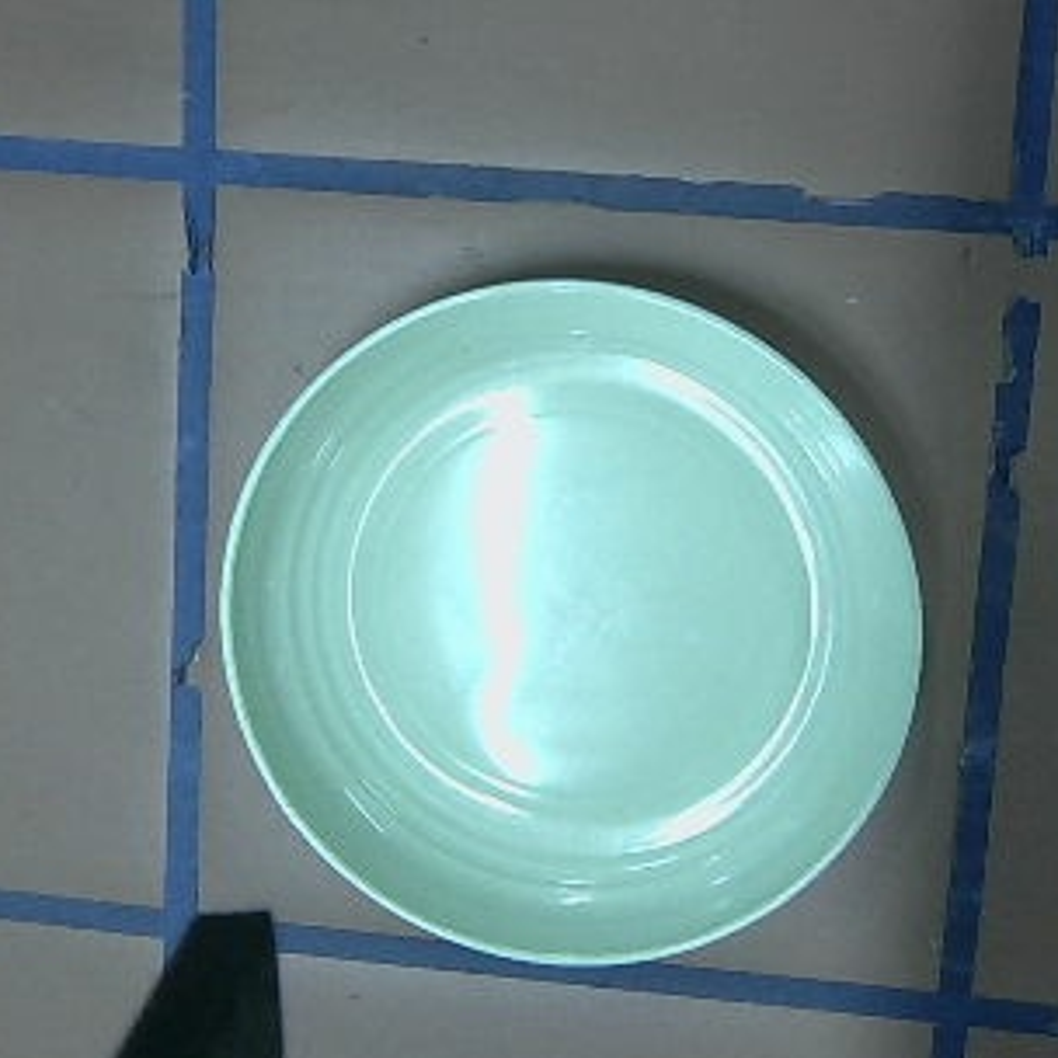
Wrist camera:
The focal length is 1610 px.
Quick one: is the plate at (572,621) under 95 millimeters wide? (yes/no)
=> No.
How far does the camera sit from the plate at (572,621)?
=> Around 483 millimeters.
